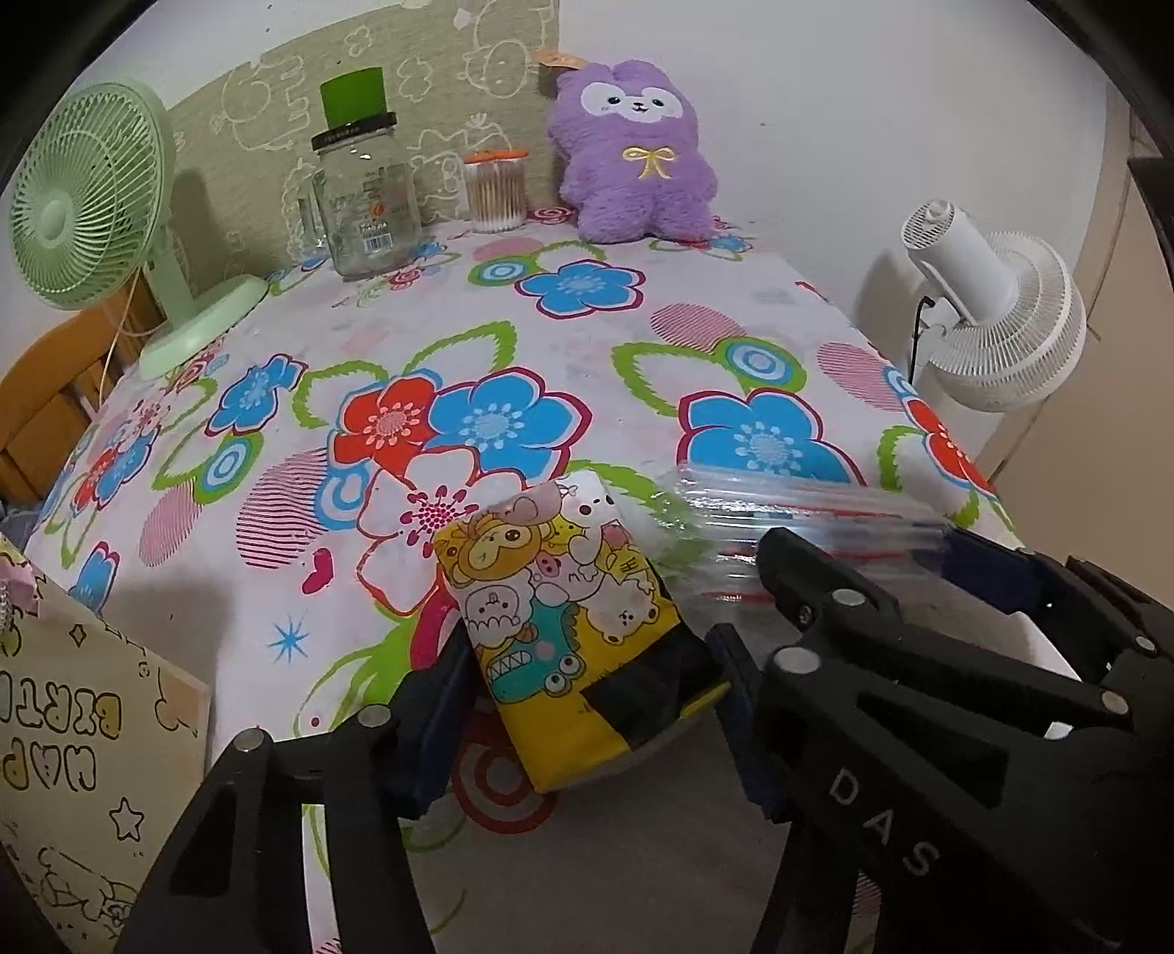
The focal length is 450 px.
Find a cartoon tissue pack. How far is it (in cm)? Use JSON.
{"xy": [588, 660], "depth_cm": 9.8}
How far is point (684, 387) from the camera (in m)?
0.197
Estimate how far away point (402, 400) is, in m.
0.197
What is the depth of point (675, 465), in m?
0.167
